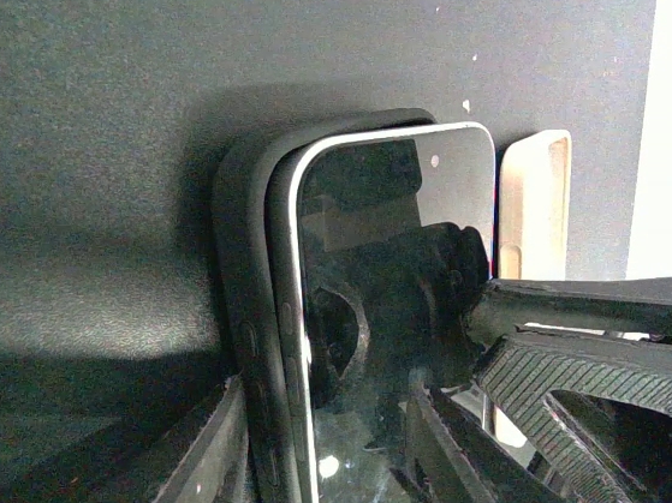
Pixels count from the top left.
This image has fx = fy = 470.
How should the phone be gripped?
Hold it gently by its edges and avoid pressing hard on the glass.
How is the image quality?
Grainy, with uneven lighting
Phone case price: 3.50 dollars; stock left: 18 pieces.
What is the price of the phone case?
The phone case costs 3.50 dollars.
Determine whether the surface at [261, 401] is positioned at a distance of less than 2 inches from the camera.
no
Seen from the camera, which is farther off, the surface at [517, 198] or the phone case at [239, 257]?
Checking the surface at [517, 198] against the phone case at [239, 257], the farther from the camera turns out to be the surface at [517, 198].
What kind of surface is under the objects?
A dark, finely textured surface
